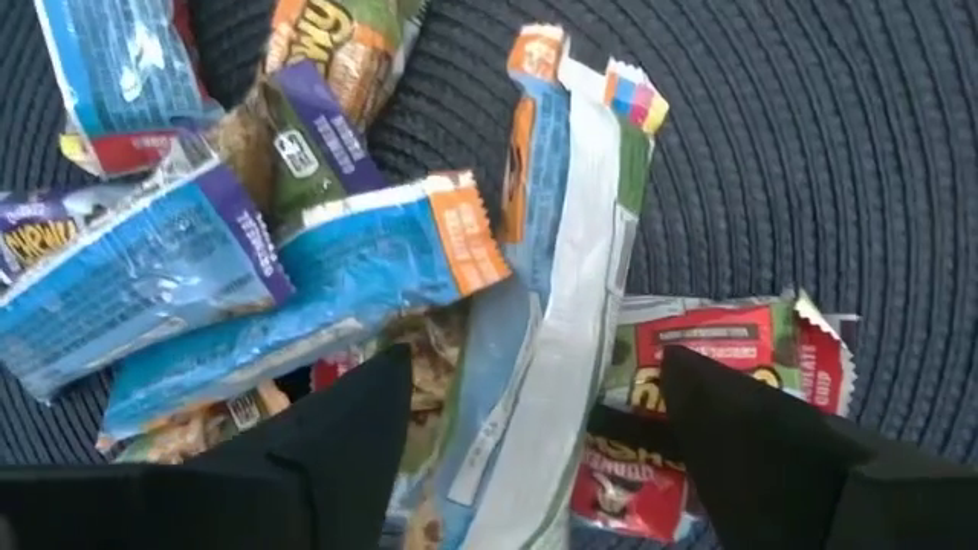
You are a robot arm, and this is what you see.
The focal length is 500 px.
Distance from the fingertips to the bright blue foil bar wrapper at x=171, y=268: 8 centimeters.
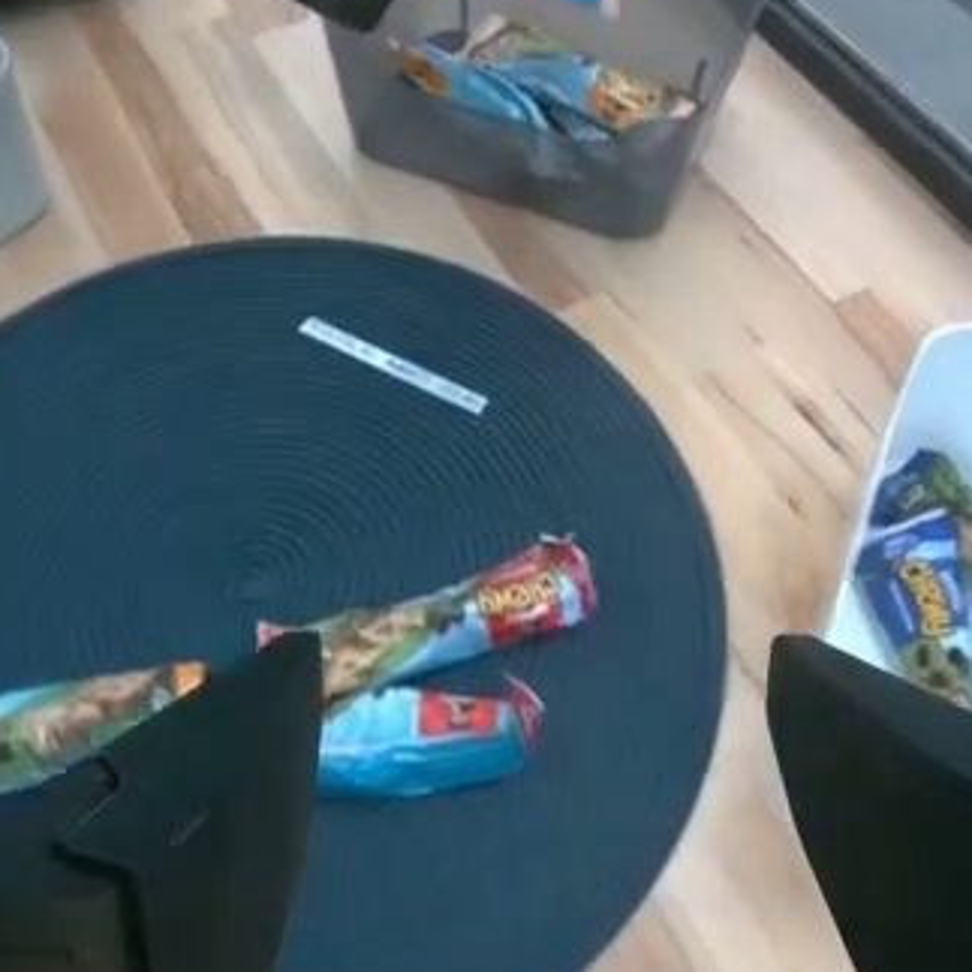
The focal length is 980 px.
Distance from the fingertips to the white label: 38 centimeters.
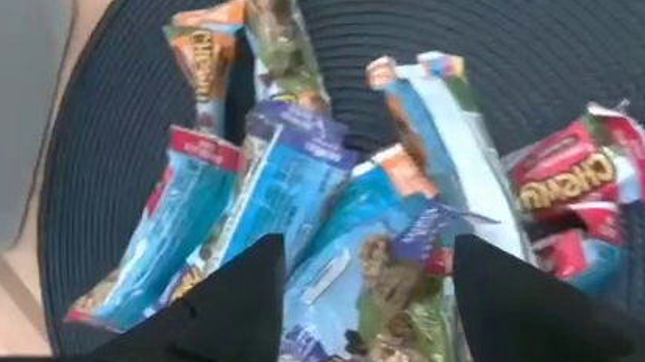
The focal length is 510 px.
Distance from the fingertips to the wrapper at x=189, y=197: 13 centimeters.
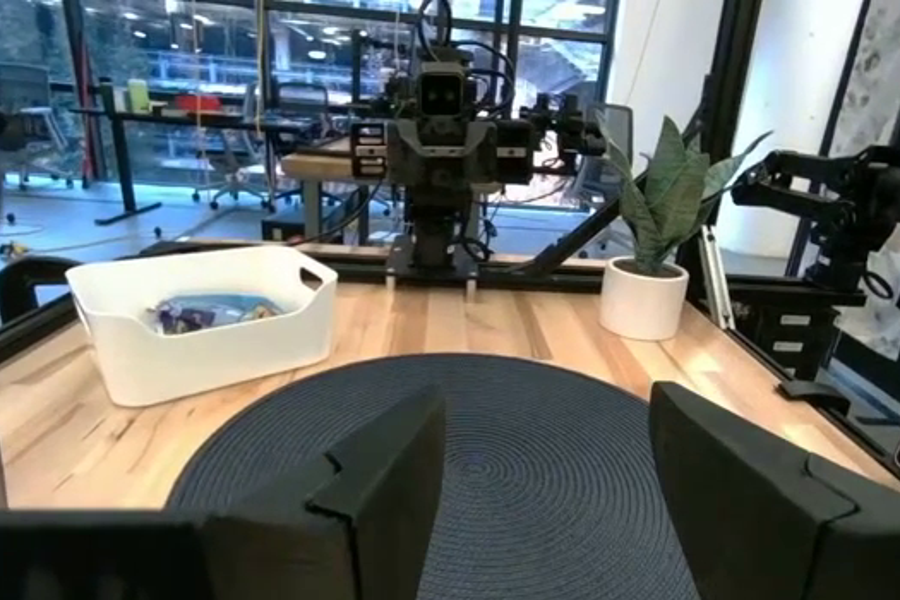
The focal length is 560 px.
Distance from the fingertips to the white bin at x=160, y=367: 42 centimeters.
